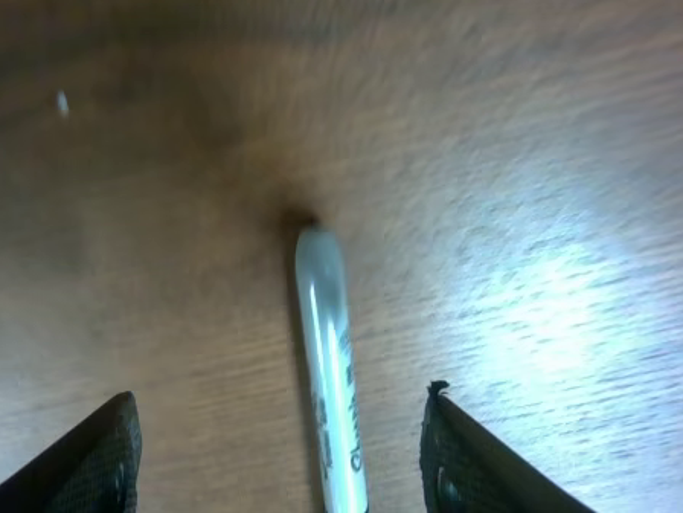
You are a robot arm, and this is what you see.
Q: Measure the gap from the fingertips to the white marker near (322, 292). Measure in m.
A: 0.032 m
